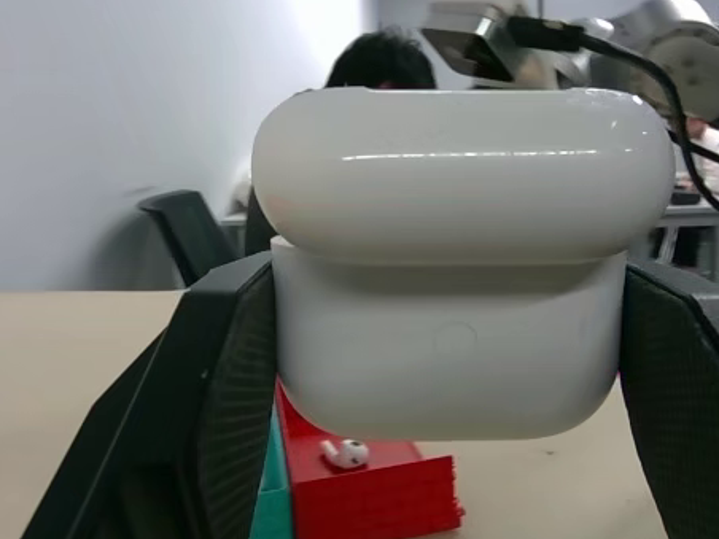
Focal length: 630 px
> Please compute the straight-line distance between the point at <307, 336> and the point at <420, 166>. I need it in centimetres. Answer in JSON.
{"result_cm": 3.1}
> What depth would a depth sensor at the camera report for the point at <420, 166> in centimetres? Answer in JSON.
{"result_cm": 7.5}
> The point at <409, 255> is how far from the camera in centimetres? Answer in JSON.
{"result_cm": 8.0}
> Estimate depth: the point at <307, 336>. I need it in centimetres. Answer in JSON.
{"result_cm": 9.1}
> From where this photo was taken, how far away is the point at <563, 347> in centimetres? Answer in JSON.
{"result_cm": 8.4}
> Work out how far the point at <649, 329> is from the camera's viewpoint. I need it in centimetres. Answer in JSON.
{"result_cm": 8.3}
